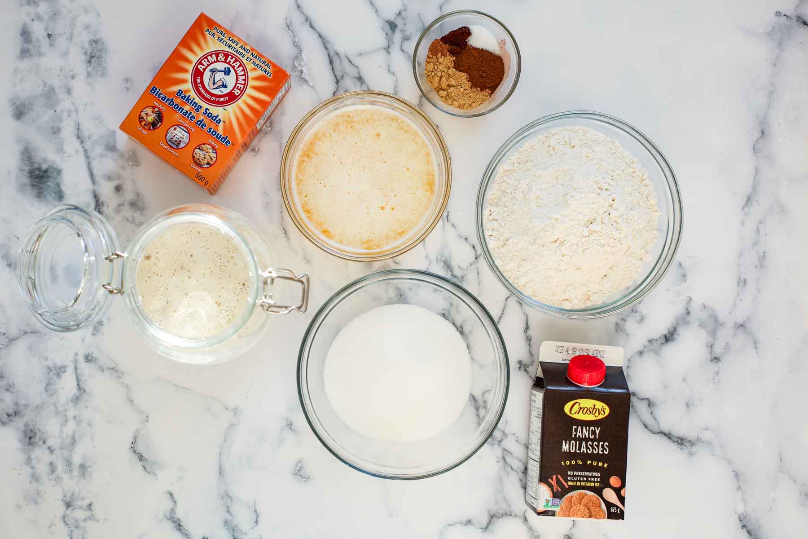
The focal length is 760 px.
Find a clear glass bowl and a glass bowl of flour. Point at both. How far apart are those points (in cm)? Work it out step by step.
Clear glass bowl: at (481, 376), depth ≈ 67.6 cm
Glass bowl of flour: at (578, 214), depth ≈ 61.6 cm
Offset in the image plane ≈ 15.8 cm
Depth offset = 67.6 - 61.6 = 6.0 cm
Distance = sqrt(offset in the image plane^2 + depth offset^2) = sqrt(15.8^2 + 6.0^2) = 16.9 cm
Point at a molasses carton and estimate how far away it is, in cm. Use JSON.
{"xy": [578, 431], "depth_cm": 63.6}
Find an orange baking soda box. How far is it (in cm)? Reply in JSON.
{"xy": [206, 103], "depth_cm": 62.4}
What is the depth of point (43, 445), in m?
0.684
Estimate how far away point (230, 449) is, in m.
0.684
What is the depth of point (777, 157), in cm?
69.7
